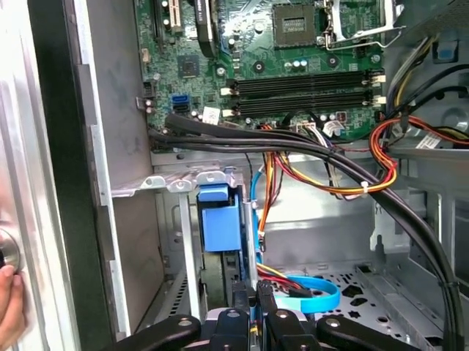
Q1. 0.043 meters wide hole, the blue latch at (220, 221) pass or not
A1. Yes.

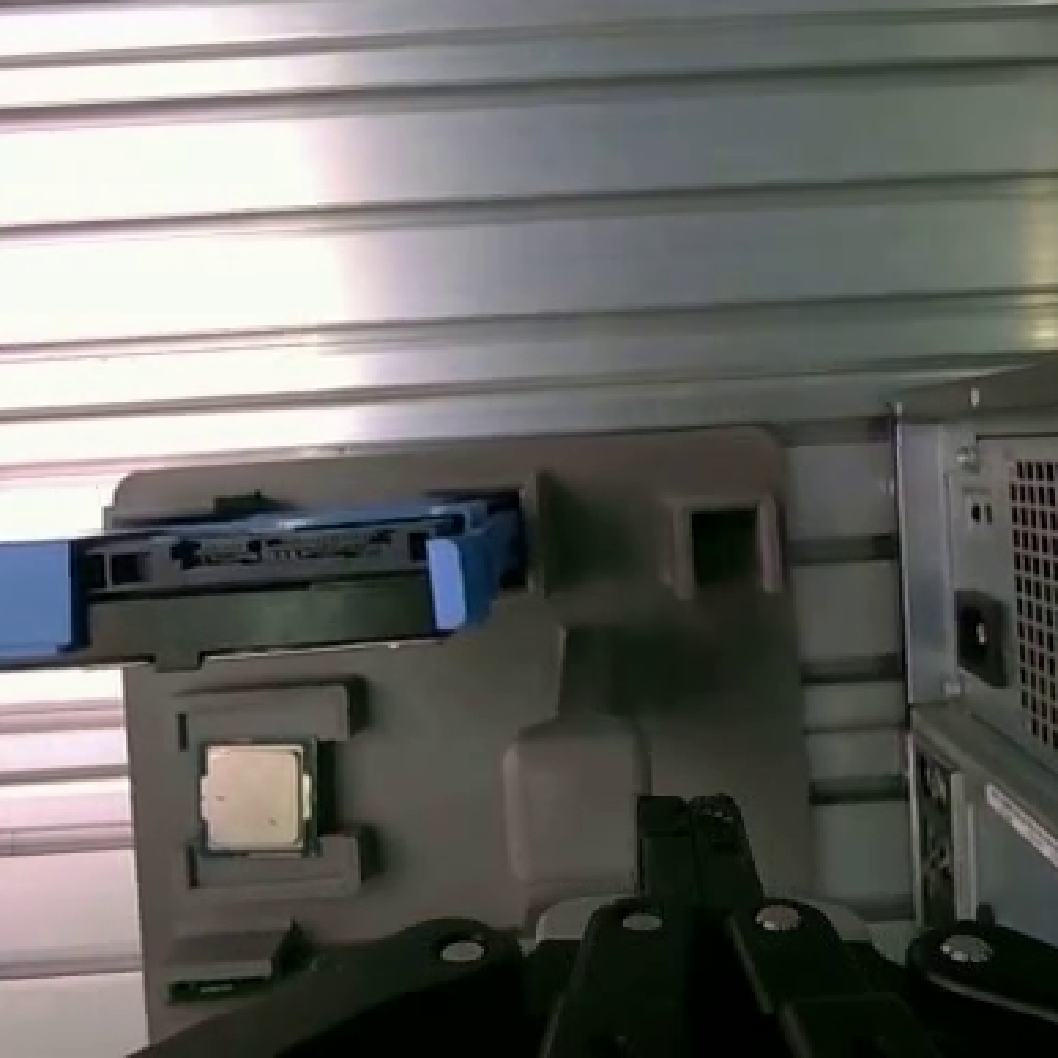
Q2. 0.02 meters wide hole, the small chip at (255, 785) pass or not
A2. No.

